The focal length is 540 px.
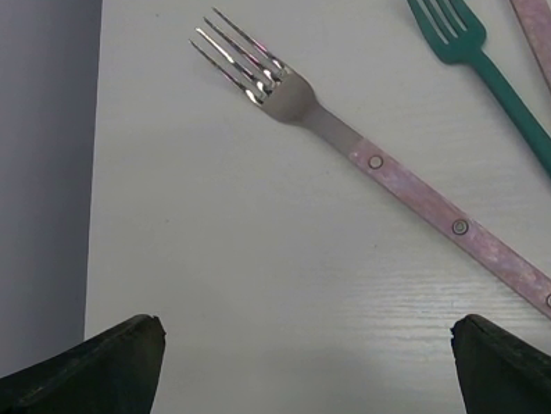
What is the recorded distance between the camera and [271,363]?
0.240m

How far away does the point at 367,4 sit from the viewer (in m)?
0.265

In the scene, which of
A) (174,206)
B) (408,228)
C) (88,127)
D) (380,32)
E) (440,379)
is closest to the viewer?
(440,379)

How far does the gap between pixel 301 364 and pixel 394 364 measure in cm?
4.2

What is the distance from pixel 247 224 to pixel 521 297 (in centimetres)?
12.7

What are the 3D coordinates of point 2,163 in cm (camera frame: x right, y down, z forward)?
(-14.0, -2.2, 29.6)

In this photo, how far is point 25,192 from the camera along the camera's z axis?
0.306 meters

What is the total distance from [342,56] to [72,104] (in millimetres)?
160

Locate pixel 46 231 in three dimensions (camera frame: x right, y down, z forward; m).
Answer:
(-0.124, 0.014, 0.308)

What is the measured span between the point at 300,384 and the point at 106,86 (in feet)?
0.650

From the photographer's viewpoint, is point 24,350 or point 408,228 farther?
point 24,350

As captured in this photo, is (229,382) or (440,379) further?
(229,382)

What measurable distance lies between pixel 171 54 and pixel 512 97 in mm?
179

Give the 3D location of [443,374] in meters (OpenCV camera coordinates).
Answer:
(0.068, 0.067, 0.209)

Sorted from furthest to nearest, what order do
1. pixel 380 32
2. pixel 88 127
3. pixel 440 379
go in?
pixel 88 127
pixel 380 32
pixel 440 379

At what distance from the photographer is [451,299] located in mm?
215

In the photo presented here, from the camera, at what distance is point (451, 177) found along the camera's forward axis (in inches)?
8.95

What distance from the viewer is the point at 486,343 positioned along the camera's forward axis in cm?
11.4

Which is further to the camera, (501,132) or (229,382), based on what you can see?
(229,382)

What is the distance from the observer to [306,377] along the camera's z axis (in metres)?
0.232

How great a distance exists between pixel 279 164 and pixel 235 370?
9.8 centimetres

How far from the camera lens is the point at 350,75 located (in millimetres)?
259

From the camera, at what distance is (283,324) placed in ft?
0.795
